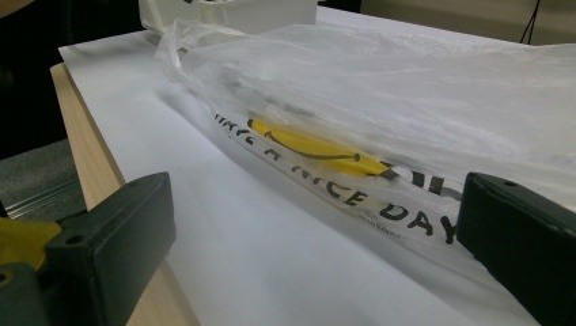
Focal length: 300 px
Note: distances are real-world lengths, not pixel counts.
The direct distance between pixel (27, 185) and pixel (211, 181) works out to 1.54 m.
Given pixel (249, 156) and pixel (363, 201), the farther one from the lens is pixel (249, 156).
The distance from the camera to pixel (211, 181) is 0.22 m.
In the depth comparison of pixel (159, 181) and pixel (27, 185), the closer one is pixel (159, 181).
In this photo, of pixel (246, 116) and pixel (523, 285), the one closer to the camera is pixel (523, 285).
The real-world distance between pixel (246, 116) and pixel (363, 201) is approximately 0.11 m.
In the real scene, pixel (159, 181) and pixel (249, 156) are separated by 0.15 m, point to point.
